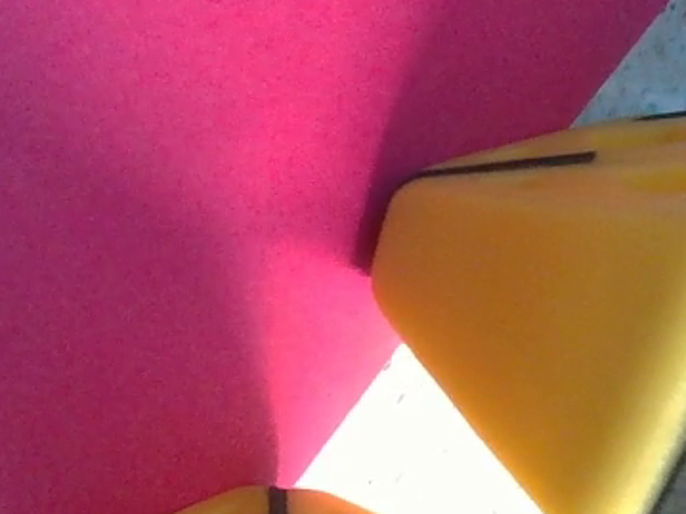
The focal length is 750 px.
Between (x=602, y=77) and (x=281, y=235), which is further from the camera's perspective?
(x=602, y=77)

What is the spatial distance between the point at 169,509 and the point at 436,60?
0.062m

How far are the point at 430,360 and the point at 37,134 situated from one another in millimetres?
46

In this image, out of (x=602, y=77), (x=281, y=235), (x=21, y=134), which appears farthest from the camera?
(x=602, y=77)

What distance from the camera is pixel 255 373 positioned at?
8.7 centimetres

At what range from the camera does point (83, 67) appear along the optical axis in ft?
0.205

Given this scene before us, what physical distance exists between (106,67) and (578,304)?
46mm

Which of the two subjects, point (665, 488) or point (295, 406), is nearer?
point (665, 488)

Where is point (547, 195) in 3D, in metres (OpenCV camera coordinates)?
(0.019, -0.006, 0.070)

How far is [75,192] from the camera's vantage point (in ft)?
0.215

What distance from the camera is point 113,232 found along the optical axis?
0.069 metres

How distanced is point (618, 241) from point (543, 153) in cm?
2.8

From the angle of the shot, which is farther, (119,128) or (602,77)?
(602,77)

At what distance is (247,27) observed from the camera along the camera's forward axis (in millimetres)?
72

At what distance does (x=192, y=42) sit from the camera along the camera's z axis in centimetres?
6.8

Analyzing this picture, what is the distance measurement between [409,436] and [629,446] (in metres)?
0.057

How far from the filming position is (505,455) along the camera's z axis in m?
0.074

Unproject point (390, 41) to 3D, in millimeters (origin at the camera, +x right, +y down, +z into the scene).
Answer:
(5, -24, 84)

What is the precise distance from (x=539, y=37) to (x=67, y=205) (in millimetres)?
67

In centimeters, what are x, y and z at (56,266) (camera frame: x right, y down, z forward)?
(-2.7, 0.1, 6.7)

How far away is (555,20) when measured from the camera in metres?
0.102

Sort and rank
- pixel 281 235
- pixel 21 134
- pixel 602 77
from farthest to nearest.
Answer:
pixel 602 77 > pixel 281 235 > pixel 21 134

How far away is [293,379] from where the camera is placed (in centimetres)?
9.2
